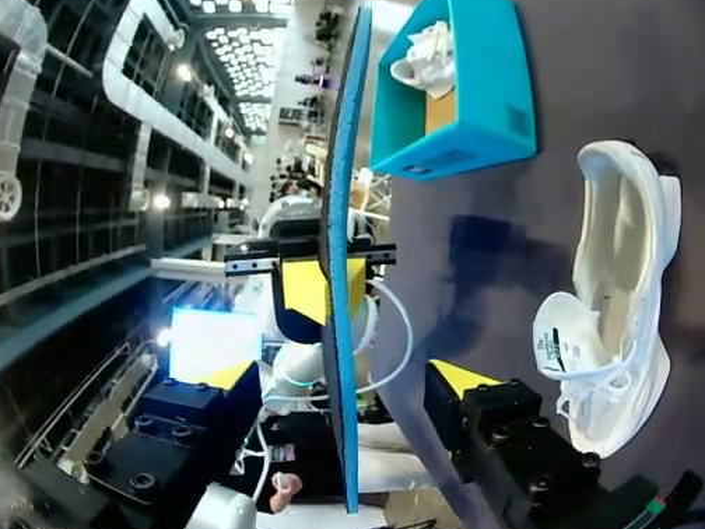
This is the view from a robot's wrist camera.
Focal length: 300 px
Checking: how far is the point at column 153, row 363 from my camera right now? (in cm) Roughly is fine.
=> 585 cm.
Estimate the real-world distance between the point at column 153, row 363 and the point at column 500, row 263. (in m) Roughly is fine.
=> 7.92 m.
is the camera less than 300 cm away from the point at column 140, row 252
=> No.
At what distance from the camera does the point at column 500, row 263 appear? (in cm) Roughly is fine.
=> 42 cm.
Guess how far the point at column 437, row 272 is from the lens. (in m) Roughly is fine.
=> 0.61 m.
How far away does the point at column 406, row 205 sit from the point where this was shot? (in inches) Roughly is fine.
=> 31 in.
